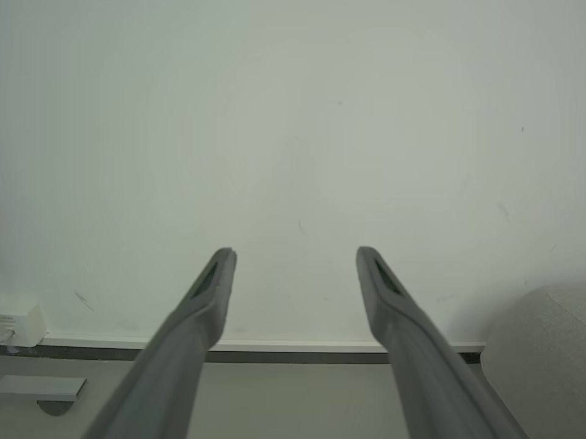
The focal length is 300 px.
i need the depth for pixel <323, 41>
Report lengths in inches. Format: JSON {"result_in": 19.4}
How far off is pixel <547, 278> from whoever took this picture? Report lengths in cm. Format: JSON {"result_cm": 69.6}
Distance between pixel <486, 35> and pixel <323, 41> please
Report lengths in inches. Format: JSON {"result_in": 10.9}
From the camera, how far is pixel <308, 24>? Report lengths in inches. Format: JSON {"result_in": 19.0}
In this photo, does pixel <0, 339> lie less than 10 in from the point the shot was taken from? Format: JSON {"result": false}
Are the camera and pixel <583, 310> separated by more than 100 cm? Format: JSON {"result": false}
